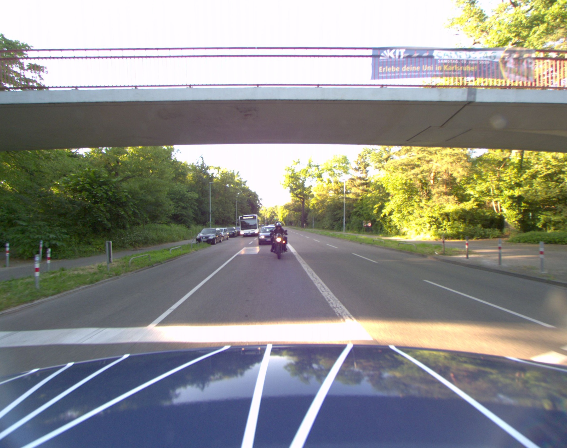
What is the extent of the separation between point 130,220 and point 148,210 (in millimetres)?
4055

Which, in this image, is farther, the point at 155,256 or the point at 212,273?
the point at 155,256

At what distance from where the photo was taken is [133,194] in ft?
52.2

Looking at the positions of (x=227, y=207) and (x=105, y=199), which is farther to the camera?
(x=227, y=207)

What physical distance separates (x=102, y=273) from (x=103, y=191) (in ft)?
26.4

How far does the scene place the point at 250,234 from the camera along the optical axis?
32.4 metres

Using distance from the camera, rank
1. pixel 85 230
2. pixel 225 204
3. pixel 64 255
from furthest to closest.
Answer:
pixel 225 204
pixel 85 230
pixel 64 255

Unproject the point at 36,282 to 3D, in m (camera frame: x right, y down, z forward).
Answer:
(-7.48, 1.75, 6.68)

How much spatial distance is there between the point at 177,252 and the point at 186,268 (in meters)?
5.06

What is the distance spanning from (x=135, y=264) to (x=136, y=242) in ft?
27.3

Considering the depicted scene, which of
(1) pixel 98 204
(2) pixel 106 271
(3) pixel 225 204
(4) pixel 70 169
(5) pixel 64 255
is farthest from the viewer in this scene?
(3) pixel 225 204

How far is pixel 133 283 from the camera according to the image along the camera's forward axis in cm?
727

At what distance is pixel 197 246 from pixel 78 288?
11.2 meters

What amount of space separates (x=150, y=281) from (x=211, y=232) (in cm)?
1439

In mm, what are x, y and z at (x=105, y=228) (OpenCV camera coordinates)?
(-10125, 264, 12820)

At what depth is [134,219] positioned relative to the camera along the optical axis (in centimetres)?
1539

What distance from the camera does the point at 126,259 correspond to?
35.8ft

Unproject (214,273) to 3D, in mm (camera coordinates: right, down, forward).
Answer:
(-2492, 1756, 8252)

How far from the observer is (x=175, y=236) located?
23197mm

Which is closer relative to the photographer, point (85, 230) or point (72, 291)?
point (72, 291)

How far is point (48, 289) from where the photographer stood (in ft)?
18.1

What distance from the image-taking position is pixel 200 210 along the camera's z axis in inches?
1445

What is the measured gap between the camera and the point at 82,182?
12.9m
